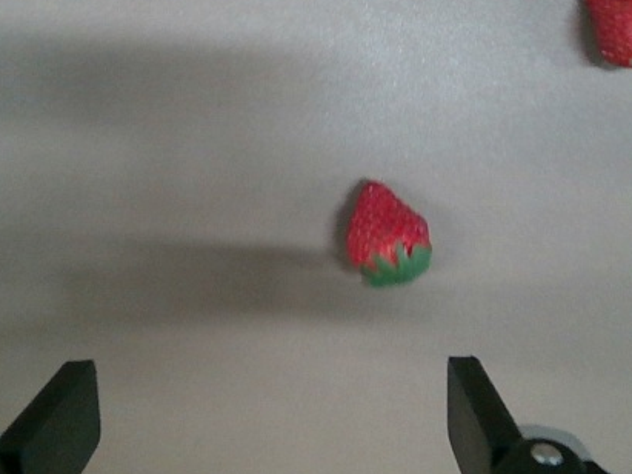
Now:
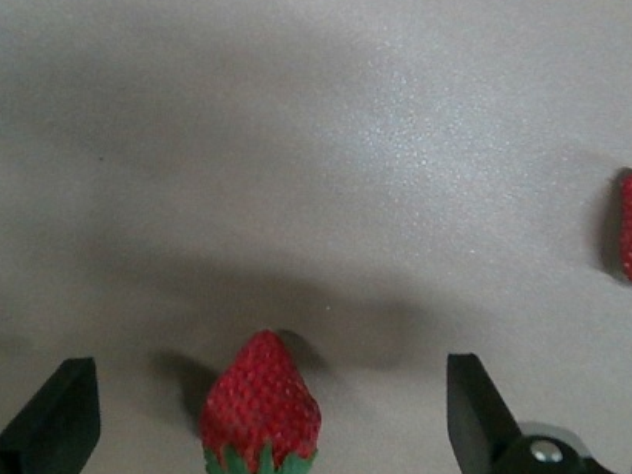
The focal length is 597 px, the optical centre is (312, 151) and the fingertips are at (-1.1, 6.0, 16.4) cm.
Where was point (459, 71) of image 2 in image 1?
out of view
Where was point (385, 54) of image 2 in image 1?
out of view
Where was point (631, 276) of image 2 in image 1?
[609, 59]
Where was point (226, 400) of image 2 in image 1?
[362, 230]
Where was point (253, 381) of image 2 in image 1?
[375, 212]
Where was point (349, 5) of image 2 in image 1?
out of view
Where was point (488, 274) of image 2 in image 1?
[510, 95]
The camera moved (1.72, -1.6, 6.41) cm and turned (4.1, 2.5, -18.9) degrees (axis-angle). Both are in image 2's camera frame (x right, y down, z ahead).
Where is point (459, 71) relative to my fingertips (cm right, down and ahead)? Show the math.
In image 1: out of view, so can't triangulate
Depth by eye ≈ 16.1 cm
Right of the camera = (x - centre x) * depth / focal length = (459 - 312) * 16.1 / 597 = 4.0 cm
Down from the camera = (y - centre y) * depth / focal length = (71 - 151) * 16.1 / 597 = -2.2 cm
Offset = (right, down, depth) - fingertips = (4.0, -2.2, 16.1) - (-1.1, 6.0, 16.4) = (5.1, -8.2, -0.3) cm
Between the fingers? no
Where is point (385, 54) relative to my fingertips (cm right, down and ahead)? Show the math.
In image 1: out of view, so can't triangulate
Depth by eye ≈ 16.0 cm
Right of the camera = (x - centre x) * depth / focal length = (385 - 312) * 16.0 / 597 = 2.0 cm
Down from the camera = (y - centre y) * depth / focal length = (54 - 151) * 16.0 / 597 = -2.6 cm
Offset = (right, down, depth) - fingertips = (2.0, -2.6, 16.0) - (-1.1, 6.0, 16.4) = (3.1, -8.6, -0.4) cm
Between the fingers? no
